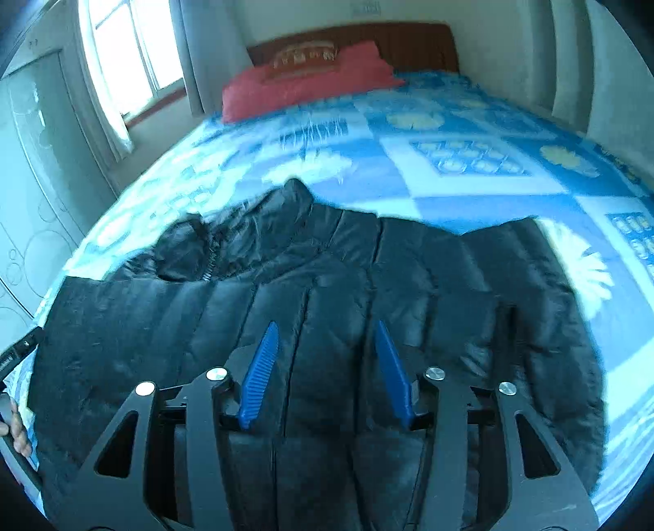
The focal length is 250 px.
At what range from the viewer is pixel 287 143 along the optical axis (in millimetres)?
494

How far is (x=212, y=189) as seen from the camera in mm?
409

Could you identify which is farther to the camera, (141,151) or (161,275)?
(141,151)

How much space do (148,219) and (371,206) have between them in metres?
0.43

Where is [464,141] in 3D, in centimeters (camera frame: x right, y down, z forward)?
(24.6, -22.2, 36.7)

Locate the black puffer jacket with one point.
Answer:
(327, 311)

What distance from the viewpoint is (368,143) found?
16.00 inches

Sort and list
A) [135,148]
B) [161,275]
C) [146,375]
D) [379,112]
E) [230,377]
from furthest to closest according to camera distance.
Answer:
[135,148], [379,112], [161,275], [146,375], [230,377]

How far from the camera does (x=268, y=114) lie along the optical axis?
2.676ft

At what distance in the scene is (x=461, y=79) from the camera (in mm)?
849

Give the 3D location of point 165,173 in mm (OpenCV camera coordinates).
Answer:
(-487, -272, 608)

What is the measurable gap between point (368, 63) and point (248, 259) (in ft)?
3.53

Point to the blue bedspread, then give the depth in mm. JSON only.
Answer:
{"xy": [470, 192], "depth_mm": 258}

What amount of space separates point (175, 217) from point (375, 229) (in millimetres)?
340

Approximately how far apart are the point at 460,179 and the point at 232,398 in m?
0.33

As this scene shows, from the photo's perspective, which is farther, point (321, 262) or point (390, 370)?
point (321, 262)

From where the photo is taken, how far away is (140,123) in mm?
1257

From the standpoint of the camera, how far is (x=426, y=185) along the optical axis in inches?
11.10

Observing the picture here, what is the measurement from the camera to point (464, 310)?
143mm

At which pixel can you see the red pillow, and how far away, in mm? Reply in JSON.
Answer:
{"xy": [302, 82], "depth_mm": 831}
